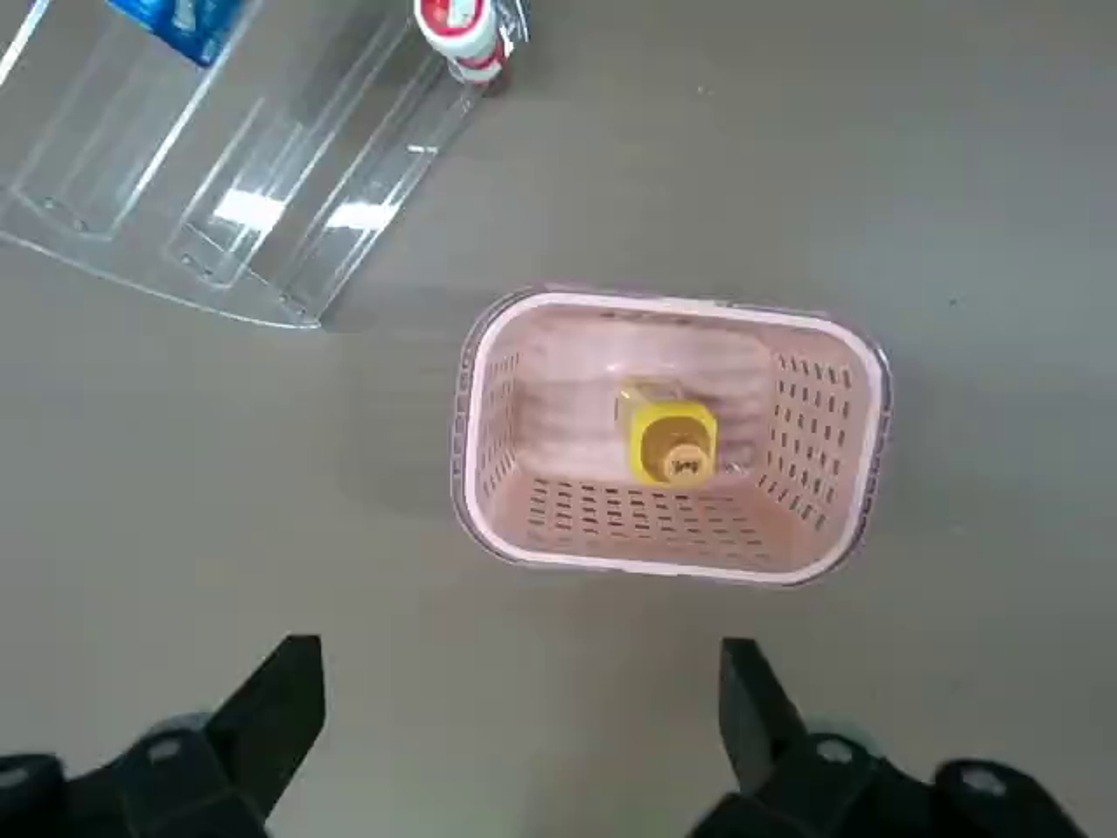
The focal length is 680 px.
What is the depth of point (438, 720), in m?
0.709
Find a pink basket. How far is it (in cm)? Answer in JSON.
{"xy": [793, 384], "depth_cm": 58.8}
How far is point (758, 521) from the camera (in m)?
0.582
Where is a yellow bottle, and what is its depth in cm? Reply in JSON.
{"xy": [669, 432], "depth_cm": 45.3}
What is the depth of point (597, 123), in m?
0.594
